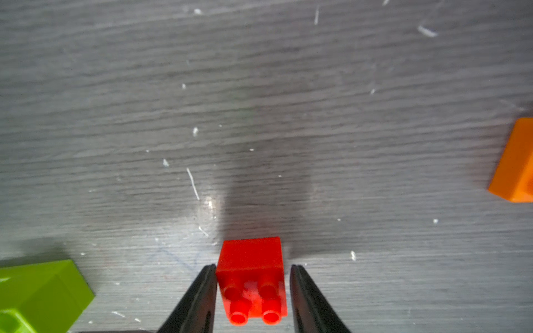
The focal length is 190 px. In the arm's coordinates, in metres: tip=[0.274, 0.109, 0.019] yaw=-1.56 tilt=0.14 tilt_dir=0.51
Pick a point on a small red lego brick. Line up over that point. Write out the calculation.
Small red lego brick: pixel (249, 253)
Where the gripper would land: (260, 273)
Offset right in the image: about -0.006 m
Offset up in the image: about 0.014 m
Image right, in the arm's axes = (cos(yaw), sin(yaw)) = (cos(-1.56), sin(-1.56)) = (0.011, -1.000)
Image up, in the arm's axes = (-sin(yaw), cos(yaw)) = (1.000, 0.011)
Move = offset right * image right + offset up * image up = -0.006 * (0.011, -1.000) + 0.014 * (1.000, 0.011) = (0.014, 0.006) m
Target = tip + move = (0.274, 0.109) + (0.014, 0.006) = (0.288, 0.115) m
Length of the move = sqrt(0.014^2 + 0.006^2) = 0.015 m
Lined up to begin with (within 0.02 m)? 0.015 < 0.02, so yes
